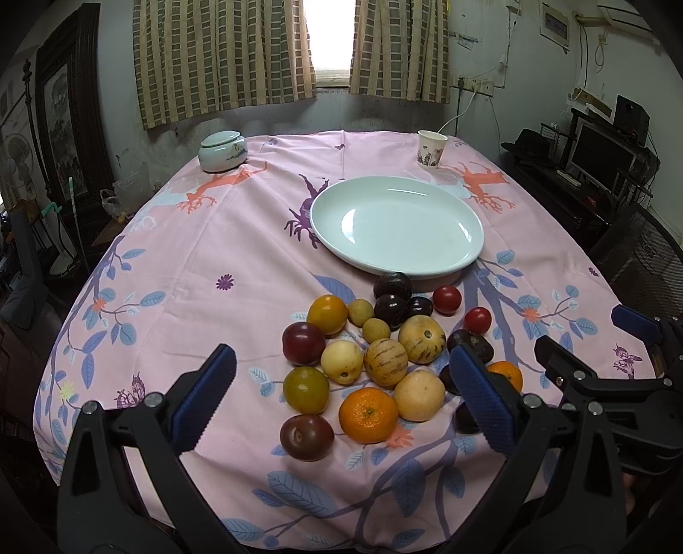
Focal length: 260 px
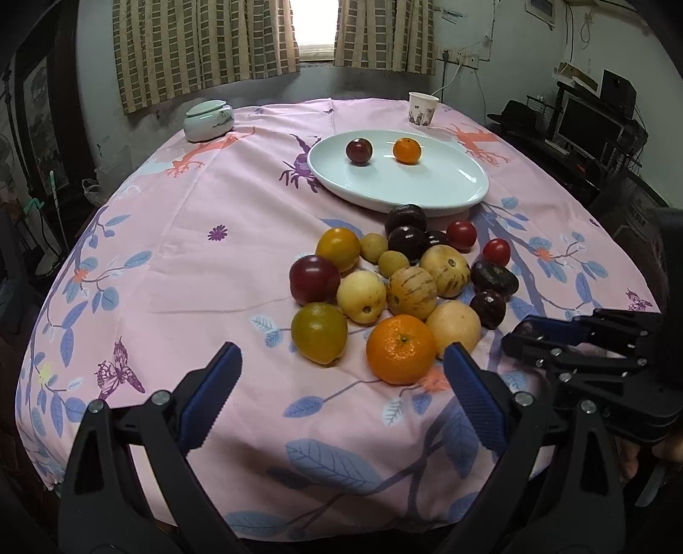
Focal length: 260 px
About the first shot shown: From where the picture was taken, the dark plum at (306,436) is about 158 millimeters away.
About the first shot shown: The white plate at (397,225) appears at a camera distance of 389 millimeters.
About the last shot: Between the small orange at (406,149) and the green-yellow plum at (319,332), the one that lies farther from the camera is the small orange.
